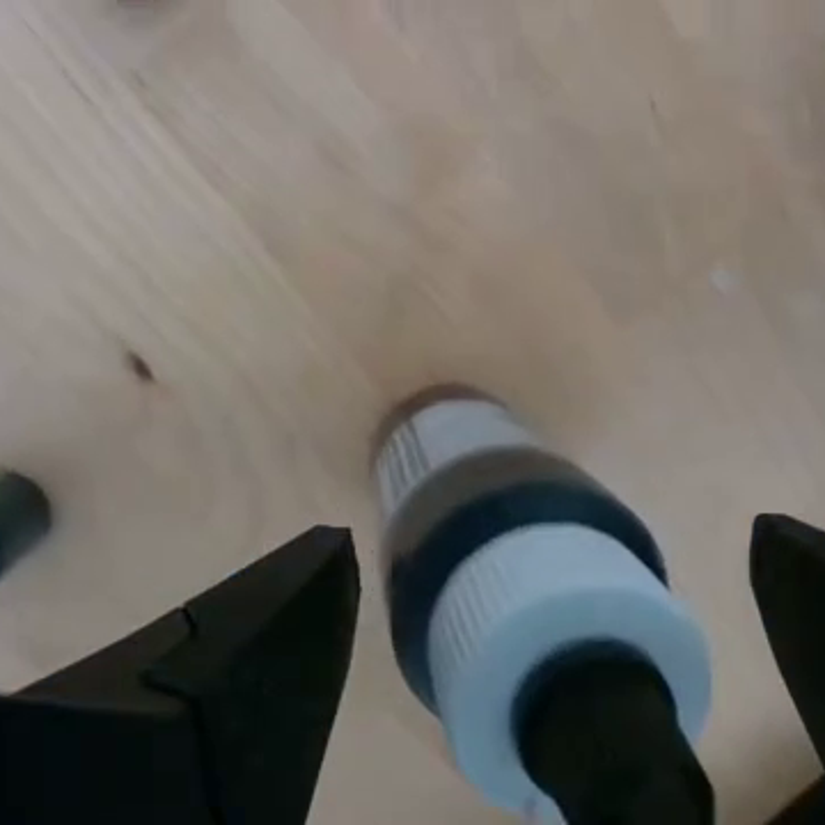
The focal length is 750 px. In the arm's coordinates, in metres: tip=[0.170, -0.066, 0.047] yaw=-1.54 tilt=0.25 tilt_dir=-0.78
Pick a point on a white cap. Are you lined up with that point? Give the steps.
White cap: pixel (519, 608)
Spot straight below the gripper: (561, 544)
Error right in the image ≈ -0.014 m
Error up in the image ≈ 0.004 m
Image right, in the arm's axes = (cos(yaw), sin(yaw)) = (cos(-1.54), sin(-1.54)) = (0.031, -1.000)
Image up, in the arm's axes = (-sin(yaw), cos(yaw)) = (1.000, 0.031)
Move = error right * image right + error up * image up = -0.014 * (0.031, -1.000) + 0.004 * (1.000, 0.031) = (0.004, 0.014) m
Goal = tip + move = (0.170, -0.066) + (0.004, 0.014) = (0.174, -0.052) m
Length of the move = sqrt(0.004^2 + 0.014^2) = 0.015 m
Lined up (within 0.02 m)? 0.015 < 0.02, so yes
